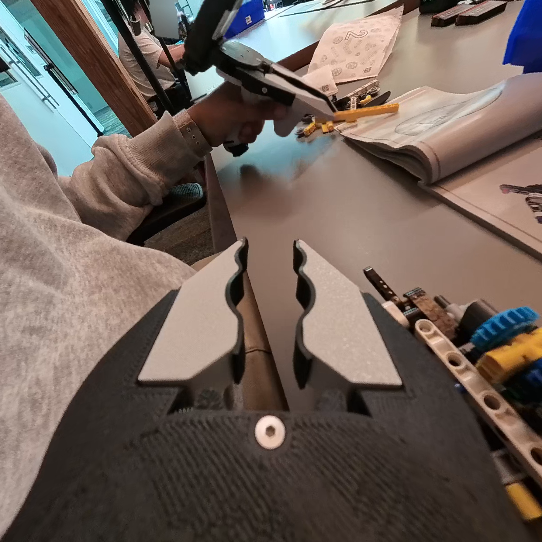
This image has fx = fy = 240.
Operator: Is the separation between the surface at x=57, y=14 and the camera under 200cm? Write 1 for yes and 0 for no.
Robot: 1
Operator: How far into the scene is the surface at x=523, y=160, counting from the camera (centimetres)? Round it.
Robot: 19cm
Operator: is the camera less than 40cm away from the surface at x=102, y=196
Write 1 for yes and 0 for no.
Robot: 1
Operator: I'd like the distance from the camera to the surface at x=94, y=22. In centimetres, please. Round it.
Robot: 128cm
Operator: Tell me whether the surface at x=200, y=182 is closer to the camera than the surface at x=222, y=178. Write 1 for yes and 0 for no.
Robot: 0
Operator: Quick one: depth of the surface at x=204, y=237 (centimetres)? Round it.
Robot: 154cm
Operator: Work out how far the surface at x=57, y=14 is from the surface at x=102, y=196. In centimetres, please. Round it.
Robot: 167cm
